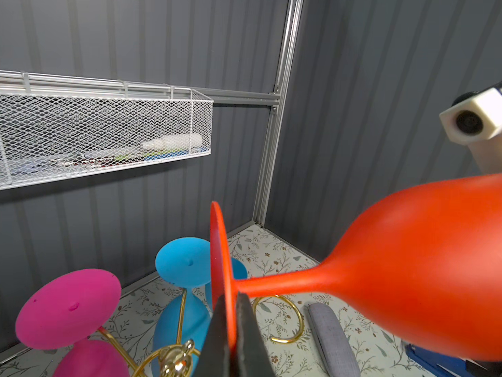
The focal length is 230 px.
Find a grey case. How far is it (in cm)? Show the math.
Pixel: (330, 338)
Edge pixels: (318, 349), (346, 337)
Size in the image = sqrt((346 - 318)**2 + (349 - 337)**2) = 30 px
Physical size ~ 6.6 cm
Distance from the camera = focal length * physical size / size in the image = 230 * 6.6 / 30 = 50.6 cm
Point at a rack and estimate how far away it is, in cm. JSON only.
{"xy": [2, 129], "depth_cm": 25.9}
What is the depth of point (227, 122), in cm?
68.6
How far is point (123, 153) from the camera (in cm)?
39.5
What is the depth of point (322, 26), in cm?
67.4
